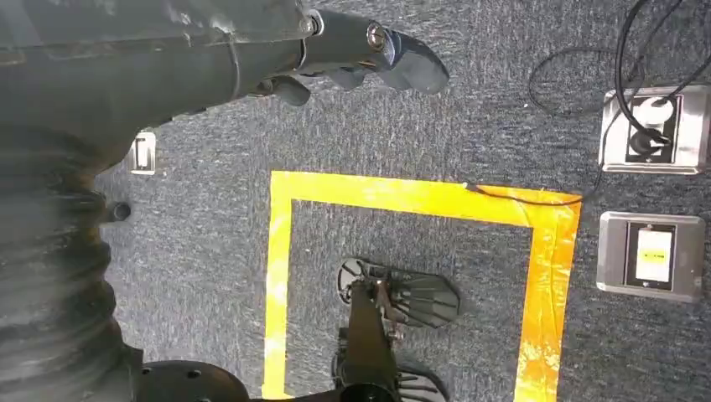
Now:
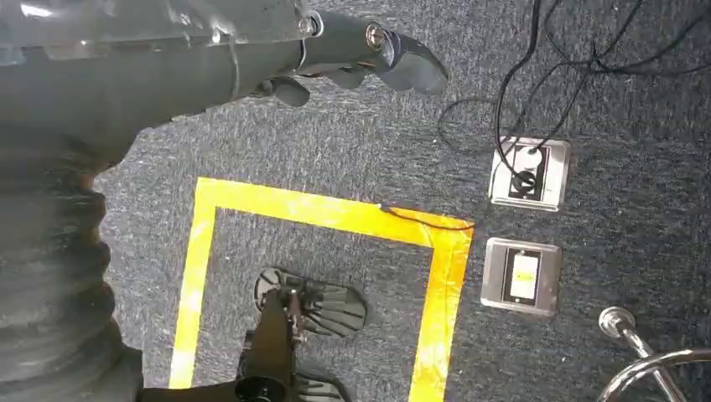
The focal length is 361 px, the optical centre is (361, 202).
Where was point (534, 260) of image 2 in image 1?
[666, 235]
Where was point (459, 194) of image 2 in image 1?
[560, 164]
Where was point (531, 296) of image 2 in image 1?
[665, 278]
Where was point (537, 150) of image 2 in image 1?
[667, 100]
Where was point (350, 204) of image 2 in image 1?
[432, 186]
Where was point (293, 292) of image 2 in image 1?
[379, 283]
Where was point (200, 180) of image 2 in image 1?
[274, 174]
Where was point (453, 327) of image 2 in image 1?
[563, 316]
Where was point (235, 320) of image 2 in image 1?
[320, 312]
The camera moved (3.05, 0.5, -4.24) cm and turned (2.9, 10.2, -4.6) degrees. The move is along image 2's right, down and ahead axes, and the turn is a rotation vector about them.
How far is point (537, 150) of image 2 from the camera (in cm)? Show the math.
Same point in image 1: (667, 100)
Lens distortion: small
With the camera's turn undone = (667, 100) rotated by (-2.9, -10.2, 4.6) degrees = (573, 150)
Parallax in x = 573 - 537 = 36 px
Pixels from centre = 573 - 361 = 212 px
Depth = (focal length · move right - pixels from centre · move ahead) / parallax = (361 · 3.05 - 212 · (-4.24)) / 36 = (1101.05 - (-898.88)) / 36 = 1999.93 / 36 = 55.6 cm
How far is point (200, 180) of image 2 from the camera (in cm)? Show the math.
Same point in image 1: (274, 174)
Lens distortion: small
With the camera's turn undone = (274, 174) rotated by (-2.9, -10.2, 4.6) degrees = (205, 181)
Parallax in x = 205 - 200 = 5 px, too small to triangulate
Depth by eye ≈ 75.8 cm
